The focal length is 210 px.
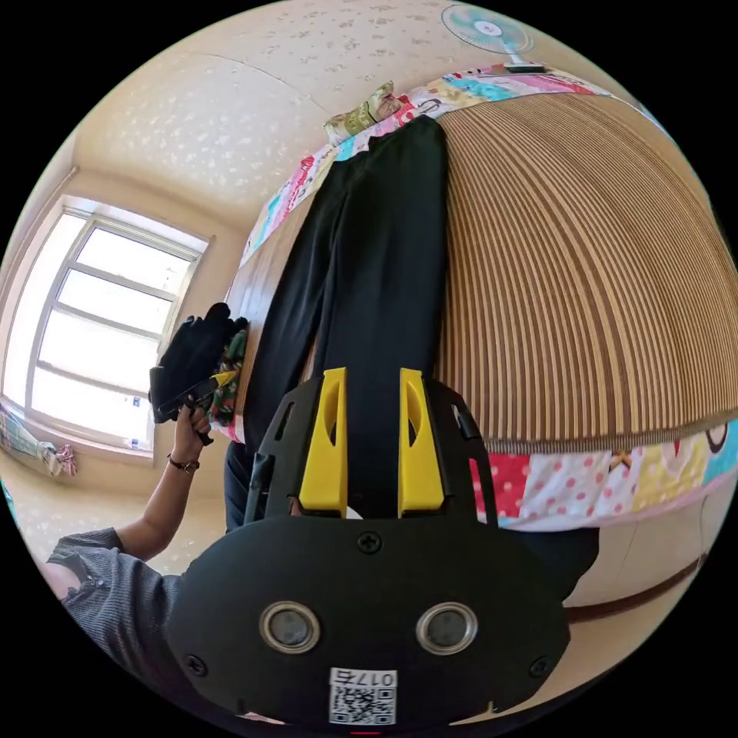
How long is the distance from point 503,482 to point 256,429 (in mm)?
420

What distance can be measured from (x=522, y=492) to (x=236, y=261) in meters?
2.021

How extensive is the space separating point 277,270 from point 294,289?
23.0 centimetres

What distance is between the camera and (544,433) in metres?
0.118

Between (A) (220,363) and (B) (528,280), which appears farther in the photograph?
(A) (220,363)

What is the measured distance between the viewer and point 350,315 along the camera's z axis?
26.5cm

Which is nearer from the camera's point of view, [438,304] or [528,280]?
[528,280]

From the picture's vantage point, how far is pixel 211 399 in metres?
0.475

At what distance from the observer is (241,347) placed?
55.3cm

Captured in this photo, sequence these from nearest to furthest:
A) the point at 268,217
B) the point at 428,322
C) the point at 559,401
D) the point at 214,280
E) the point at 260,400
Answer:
the point at 559,401
the point at 428,322
the point at 260,400
the point at 268,217
the point at 214,280

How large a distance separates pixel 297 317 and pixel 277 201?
1107 millimetres

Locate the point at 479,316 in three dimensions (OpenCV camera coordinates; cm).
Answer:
(9.7, -5.4, 17.1)

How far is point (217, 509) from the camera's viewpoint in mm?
1226

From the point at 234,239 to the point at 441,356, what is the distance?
2.006 metres

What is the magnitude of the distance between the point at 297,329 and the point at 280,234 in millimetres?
550

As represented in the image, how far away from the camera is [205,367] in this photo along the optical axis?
0.488 m

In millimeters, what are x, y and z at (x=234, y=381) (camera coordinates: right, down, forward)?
(-372, 12, 526)

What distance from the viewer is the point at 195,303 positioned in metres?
1.207

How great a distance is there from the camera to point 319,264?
35.8 centimetres

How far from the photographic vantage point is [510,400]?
0.140 meters

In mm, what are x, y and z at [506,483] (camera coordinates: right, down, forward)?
(103, 80, 131)

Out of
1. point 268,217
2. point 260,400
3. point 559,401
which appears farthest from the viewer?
point 268,217
